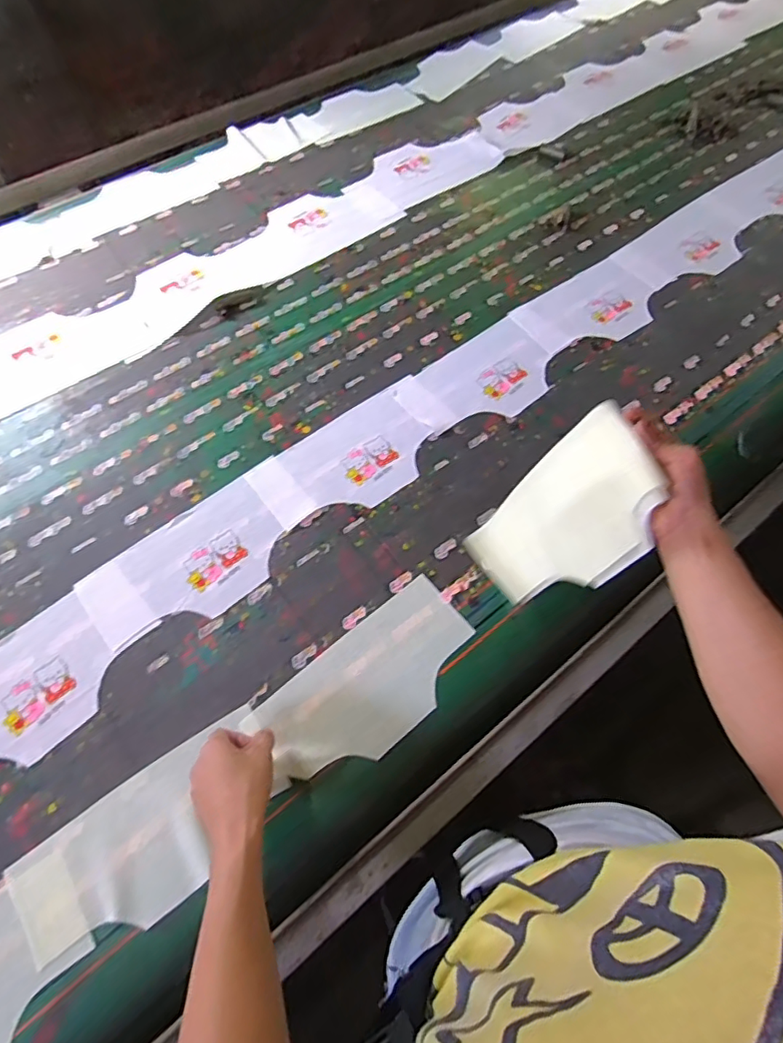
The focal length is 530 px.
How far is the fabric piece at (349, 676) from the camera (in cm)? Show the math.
Endpoints: (275, 776), (464, 619)
Real size ≈ 29.2 cm
Size in the image = √((464 − 275)² + (776 − 619)²) = 246 px
Depth = focal length × real size ÷ size in the image = 530 × 29.2 ÷ 246 = 62.9 cm
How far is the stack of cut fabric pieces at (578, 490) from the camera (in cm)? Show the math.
Endpoints: (501, 591), (649, 452)
Real size ≈ 22.3 cm
Size in the image = √((649 − 501)² + (591 − 452)²) = 203 px
Depth = focal length × real size ÷ size in the image = 530 × 22.3 ÷ 203 = 58.2 cm
